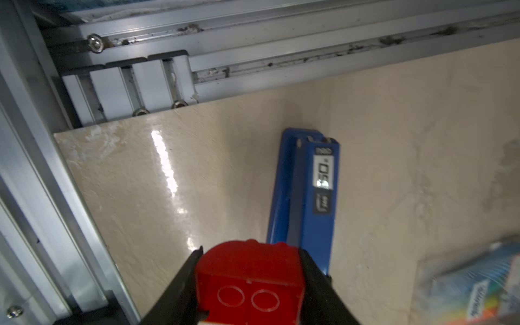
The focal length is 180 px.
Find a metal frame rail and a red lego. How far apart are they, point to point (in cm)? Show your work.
Metal frame rail: at (253, 67), depth ≈ 14.8 cm
Red lego: at (247, 270), depth ≈ 6.9 cm
Offset in the image plane ≈ 10.9 cm
Depth offset = 14.8 − 6.9 = 7.9 cm
Distance = √(offset in the image plane² + depth offset²) = √(10.9² + 7.9²) = 13.5 cm
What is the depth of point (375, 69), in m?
0.138
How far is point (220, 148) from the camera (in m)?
0.137
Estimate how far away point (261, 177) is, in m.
0.148
